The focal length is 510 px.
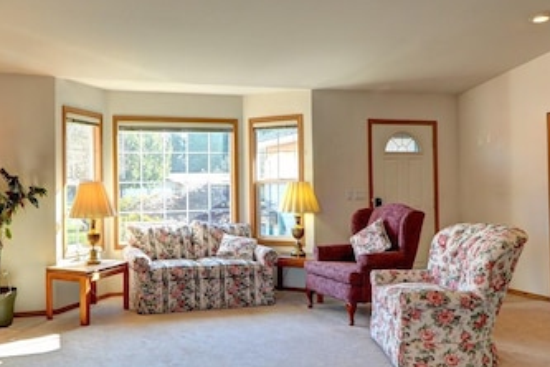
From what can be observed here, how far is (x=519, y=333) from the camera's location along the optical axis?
4.50m

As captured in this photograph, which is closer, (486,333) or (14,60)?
(486,333)

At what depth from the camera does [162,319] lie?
181 inches

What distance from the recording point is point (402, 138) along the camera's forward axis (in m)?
6.57

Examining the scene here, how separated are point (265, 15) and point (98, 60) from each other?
63.6 inches

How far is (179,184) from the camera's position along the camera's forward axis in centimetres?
599

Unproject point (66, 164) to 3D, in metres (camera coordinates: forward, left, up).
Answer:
(5.05, 2.20, 0.20)

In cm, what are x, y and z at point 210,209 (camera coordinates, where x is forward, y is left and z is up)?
(616, 81, -32)

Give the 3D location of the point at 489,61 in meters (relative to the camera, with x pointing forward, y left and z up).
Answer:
(5.80, -2.18, 1.27)

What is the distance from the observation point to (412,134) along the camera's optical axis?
21.7ft

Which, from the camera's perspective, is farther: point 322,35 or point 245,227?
point 245,227

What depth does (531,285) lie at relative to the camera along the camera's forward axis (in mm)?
6045

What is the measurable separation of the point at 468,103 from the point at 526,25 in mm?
1844

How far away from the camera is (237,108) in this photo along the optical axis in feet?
20.7

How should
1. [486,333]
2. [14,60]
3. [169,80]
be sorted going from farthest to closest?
[169,80] > [14,60] > [486,333]

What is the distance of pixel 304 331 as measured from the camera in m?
4.36

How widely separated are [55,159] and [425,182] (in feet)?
14.5

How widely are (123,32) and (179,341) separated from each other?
2.52 m

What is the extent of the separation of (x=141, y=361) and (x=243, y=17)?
8.80 feet

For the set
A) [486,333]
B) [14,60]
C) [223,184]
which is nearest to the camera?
[486,333]

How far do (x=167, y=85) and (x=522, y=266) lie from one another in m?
4.42

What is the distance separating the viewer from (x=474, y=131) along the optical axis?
6653 mm
